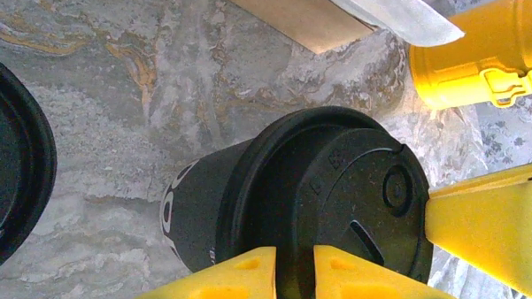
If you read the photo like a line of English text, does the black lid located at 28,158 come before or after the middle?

before

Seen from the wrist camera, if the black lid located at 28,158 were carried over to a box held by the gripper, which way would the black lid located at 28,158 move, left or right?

right

